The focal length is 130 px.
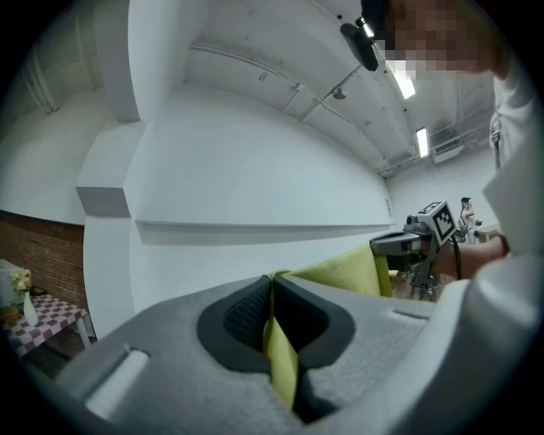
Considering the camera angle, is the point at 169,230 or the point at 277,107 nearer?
the point at 169,230

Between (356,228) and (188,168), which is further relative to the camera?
(356,228)

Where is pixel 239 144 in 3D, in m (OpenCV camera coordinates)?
(-0.292, -0.638, 1.036)

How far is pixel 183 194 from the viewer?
2.440 feet

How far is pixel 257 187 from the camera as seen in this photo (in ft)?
3.359

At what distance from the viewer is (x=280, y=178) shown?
116.1 cm

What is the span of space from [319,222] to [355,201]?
1.007 meters

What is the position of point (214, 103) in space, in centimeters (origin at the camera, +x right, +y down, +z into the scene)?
(-59.8, -117.3, 101.3)

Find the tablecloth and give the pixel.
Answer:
(280, 361)

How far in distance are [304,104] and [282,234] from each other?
1741 mm

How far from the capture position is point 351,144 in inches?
82.03

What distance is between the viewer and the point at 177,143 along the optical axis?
2.551ft

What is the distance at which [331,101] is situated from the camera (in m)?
1.436

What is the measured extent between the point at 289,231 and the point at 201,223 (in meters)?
0.801

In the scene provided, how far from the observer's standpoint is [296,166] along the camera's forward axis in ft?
4.277

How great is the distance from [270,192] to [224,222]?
1.496 ft

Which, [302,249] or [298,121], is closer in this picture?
[302,249]

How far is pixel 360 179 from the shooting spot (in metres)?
2.130
